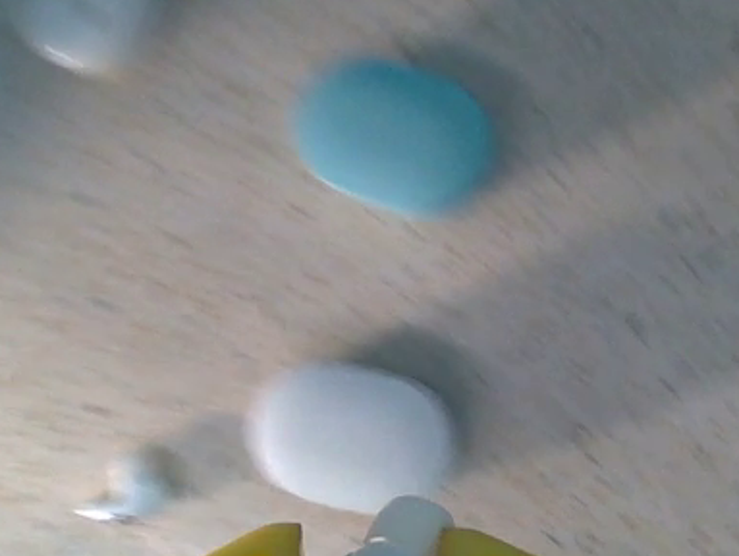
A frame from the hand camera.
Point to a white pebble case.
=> 350,435
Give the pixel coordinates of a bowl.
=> I'd need a view that shows the bowl, and this one doesn't.
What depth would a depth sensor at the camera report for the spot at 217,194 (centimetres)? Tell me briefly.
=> The spot at 217,194 lies at roughly 25.8 centimetres from the camera.
